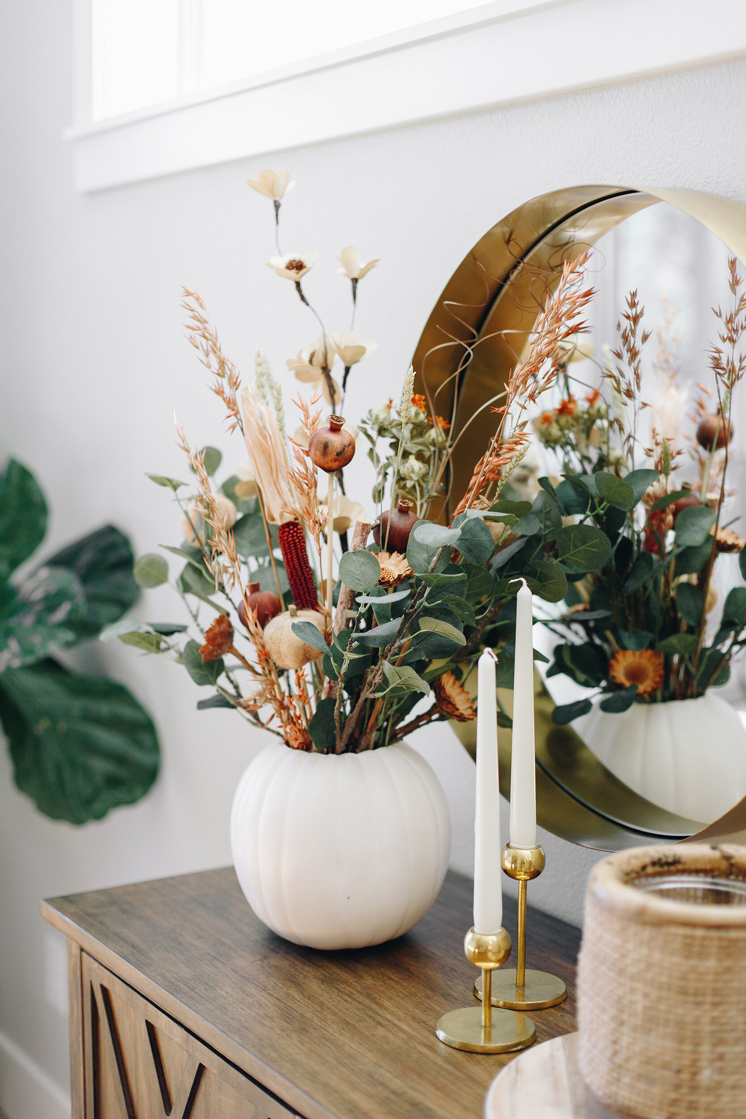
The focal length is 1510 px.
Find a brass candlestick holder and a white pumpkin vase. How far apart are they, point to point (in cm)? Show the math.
Brass candlestick holder: pixel (518, 977), depth ≈ 130.2 cm
White pumpkin vase: pixel (340, 843), depth ≈ 134.5 cm
Gap in the image plane ≈ 18.9 cm
Depth gap = 134.5 − 130.2 = 4.3 cm
Distance = √(gap in the image plane² + depth gap²) = √(18.9² + 4.3²) = 19.4 cm
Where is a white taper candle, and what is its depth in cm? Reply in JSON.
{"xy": [488, 804], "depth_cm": 116.7}
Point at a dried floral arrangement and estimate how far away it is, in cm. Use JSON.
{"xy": [358, 591], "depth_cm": 129.6}
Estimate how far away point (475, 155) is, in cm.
157.5
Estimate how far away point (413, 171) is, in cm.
166.0
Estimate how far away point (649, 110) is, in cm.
138.4
